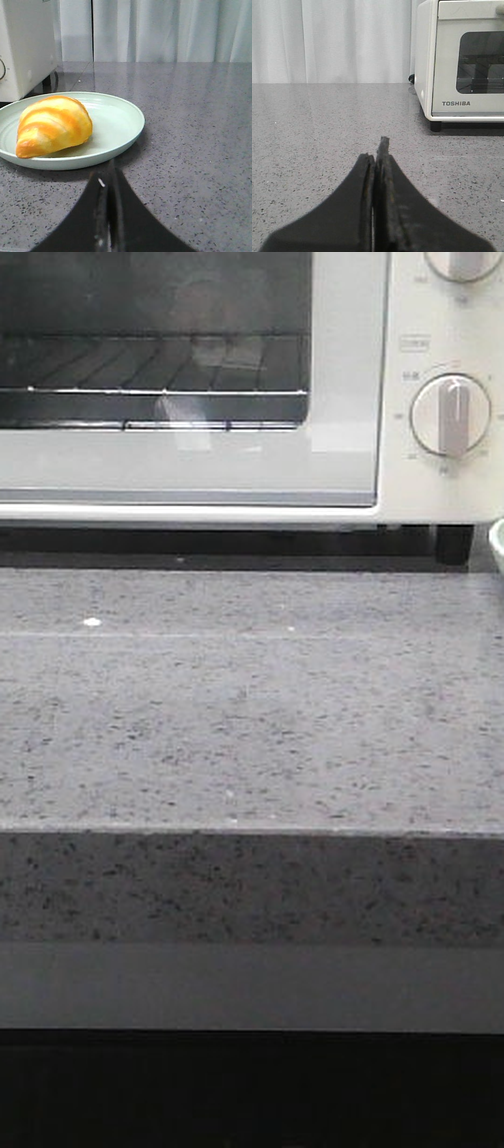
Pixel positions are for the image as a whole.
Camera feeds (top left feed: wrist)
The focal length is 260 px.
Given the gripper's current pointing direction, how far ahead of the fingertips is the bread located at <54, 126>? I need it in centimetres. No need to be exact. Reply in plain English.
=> Depth-wise, along the approach, the bread located at <54, 126> lies in front of the fingers by 14 cm.
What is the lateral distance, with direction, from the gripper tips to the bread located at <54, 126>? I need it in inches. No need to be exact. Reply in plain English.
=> The side offset from the fingertips to the bread located at <54, 126> works out to 2 in to the left.
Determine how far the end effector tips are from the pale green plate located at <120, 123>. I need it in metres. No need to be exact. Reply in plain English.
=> Right now, the pale green plate located at <120, 123> is 0.25 m from the gripper tips.
